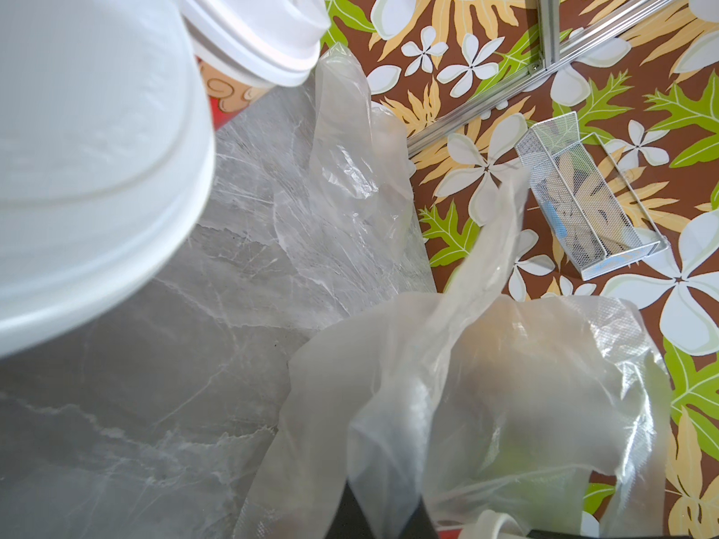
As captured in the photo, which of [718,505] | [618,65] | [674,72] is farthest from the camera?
[618,65]

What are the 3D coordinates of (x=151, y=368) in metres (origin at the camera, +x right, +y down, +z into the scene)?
(-0.129, 0.058, 0.198)

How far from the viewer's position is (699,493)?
448 millimetres

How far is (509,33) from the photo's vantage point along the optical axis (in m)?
0.598

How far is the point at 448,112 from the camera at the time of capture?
0.768 meters

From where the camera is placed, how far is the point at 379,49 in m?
0.586

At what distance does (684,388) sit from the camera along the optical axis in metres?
0.473

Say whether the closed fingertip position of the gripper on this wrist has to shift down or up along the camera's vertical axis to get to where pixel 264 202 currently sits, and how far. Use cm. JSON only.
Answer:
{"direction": "up", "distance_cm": 11.5}

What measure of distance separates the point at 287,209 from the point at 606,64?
0.747 meters

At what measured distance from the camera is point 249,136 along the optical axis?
338 millimetres

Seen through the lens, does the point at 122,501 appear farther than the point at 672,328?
No

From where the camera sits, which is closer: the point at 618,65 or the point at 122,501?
the point at 122,501

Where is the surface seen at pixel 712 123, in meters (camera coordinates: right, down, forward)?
(0.627, -0.243, 0.497)

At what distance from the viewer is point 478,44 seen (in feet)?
1.999

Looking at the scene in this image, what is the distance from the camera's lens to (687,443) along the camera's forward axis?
0.463 meters

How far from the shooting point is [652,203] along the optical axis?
0.529 metres

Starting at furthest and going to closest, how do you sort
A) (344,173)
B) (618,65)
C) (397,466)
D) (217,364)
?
(618,65)
(344,173)
(217,364)
(397,466)

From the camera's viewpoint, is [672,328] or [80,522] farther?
[672,328]

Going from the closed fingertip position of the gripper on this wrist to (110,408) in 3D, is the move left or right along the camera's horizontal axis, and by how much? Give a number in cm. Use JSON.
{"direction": "left", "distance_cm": 14.3}

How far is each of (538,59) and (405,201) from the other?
1.653 ft

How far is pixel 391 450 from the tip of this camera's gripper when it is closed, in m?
0.018

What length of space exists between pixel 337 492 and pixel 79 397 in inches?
6.32

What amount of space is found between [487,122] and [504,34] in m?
0.182

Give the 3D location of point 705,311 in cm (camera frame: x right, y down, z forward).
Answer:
(57.7, 6.6, 46.9)

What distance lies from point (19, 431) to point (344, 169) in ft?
1.134

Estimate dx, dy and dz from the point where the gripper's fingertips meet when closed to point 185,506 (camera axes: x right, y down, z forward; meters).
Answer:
(-0.110, 0.084, 0.095)

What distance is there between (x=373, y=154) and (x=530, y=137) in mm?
337
